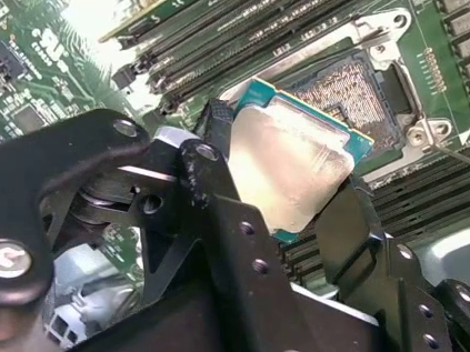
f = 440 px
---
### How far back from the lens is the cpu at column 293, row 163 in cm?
about 14.2cm

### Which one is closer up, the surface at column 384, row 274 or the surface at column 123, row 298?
the surface at column 384, row 274

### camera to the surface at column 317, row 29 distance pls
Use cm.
about 18.4cm

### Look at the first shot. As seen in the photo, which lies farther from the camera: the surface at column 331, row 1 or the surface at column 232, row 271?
the surface at column 331, row 1

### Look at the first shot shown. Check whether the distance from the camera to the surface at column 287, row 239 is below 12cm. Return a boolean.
false

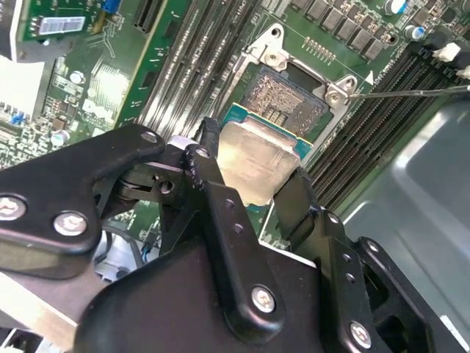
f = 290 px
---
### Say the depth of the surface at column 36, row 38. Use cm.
about 11.3cm

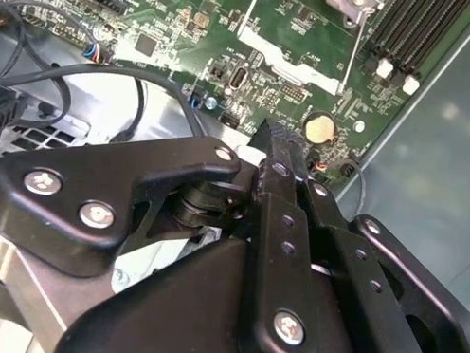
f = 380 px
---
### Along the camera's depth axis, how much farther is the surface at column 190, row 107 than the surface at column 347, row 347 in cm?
about 14.7cm

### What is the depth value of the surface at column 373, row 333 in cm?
about 7.1cm

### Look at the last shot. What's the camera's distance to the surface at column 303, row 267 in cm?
about 7.9cm

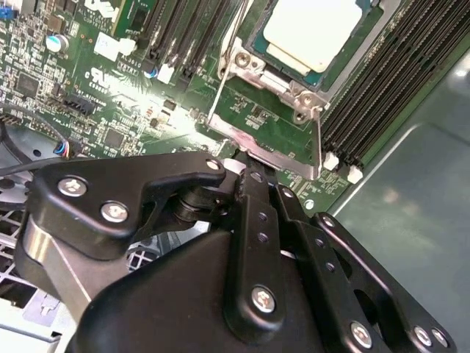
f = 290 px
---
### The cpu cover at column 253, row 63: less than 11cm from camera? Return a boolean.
false

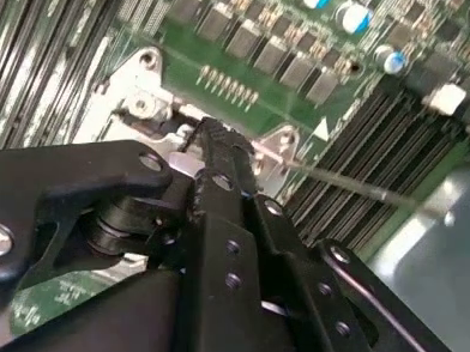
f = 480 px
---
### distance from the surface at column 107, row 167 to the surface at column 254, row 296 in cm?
about 4.2cm

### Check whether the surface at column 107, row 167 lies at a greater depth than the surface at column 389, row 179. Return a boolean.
false

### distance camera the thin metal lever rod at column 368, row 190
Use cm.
about 18.6cm

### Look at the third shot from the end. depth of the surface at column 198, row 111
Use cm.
about 25.2cm

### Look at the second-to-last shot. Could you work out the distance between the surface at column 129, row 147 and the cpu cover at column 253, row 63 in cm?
about 9.8cm

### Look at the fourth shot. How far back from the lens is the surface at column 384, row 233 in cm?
about 16.9cm

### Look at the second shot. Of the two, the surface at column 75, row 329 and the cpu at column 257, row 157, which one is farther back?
the cpu at column 257, row 157

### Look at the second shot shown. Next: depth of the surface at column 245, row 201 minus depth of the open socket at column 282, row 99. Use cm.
about -2.5cm

